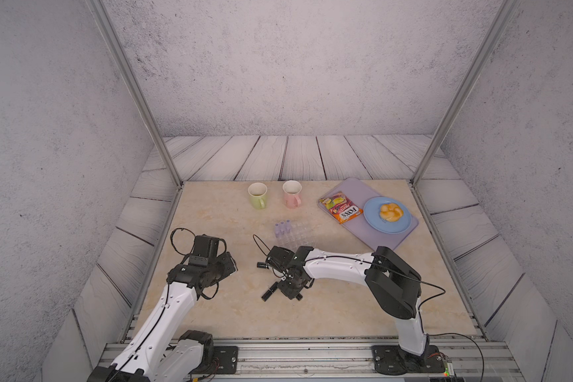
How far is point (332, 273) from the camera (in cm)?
58.2
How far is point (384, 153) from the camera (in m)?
1.148
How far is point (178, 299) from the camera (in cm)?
51.3
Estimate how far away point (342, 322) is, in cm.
82.2
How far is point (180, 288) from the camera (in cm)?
53.4
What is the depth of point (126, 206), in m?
0.867
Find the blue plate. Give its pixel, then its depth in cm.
(371, 212), 108.8 cm
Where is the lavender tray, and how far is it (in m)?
(360, 193), 1.187 m
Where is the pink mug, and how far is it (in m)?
(292, 189), 1.080 m
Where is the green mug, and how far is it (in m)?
(257, 191), 1.083 m
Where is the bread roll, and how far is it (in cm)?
(391, 212), 106.5 cm
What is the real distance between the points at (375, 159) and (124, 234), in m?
1.079
